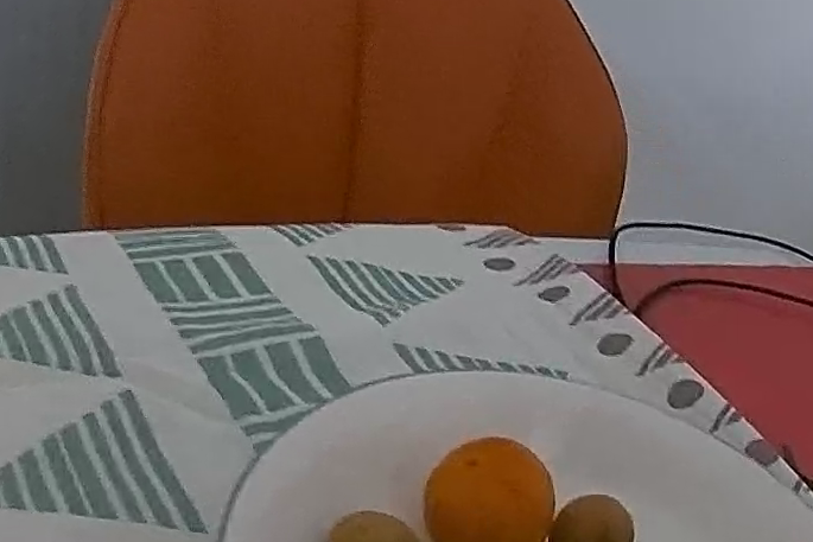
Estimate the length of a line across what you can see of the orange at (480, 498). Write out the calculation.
True size ≈ 4.0 cm
Opposite edges: (424, 514), (551, 480)
Size in the image = √((551 - 424)² + (514 - 480)²) = 131 px
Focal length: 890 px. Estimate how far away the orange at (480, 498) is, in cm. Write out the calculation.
Distance from the camera = focal length × true size / size in the image = 890 × 4.0 / 131 = 27.2 cm
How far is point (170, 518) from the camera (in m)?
0.266
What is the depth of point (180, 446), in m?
0.295
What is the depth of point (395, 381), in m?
0.289
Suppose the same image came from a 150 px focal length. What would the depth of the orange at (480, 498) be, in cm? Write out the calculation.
Distance from the camera = focal length × true size / size in the image = 150 × 4.0 / 131 = 4.6 cm
